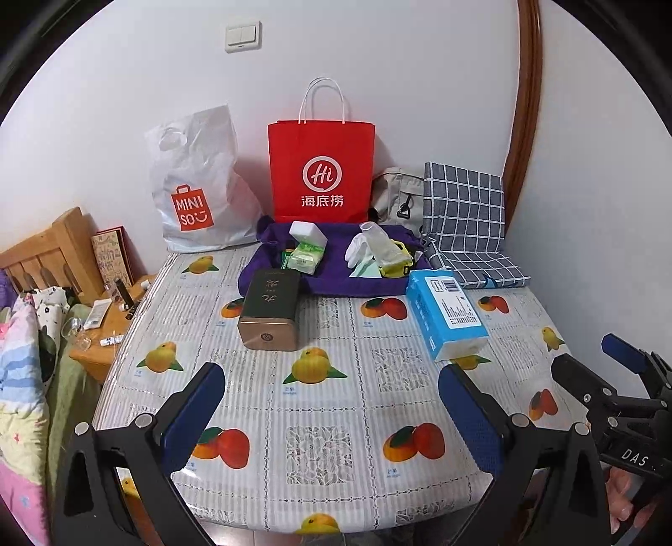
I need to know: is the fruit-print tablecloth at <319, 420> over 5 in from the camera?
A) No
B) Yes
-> B)
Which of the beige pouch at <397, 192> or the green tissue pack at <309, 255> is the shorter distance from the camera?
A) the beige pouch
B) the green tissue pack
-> B)
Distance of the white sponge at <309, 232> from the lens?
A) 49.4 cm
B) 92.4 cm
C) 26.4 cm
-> A)
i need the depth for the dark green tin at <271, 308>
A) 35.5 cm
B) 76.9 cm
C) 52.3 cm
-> A)
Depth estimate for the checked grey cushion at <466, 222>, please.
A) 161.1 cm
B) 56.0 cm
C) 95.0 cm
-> B)
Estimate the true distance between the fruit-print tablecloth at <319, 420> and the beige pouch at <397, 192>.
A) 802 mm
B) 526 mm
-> B)
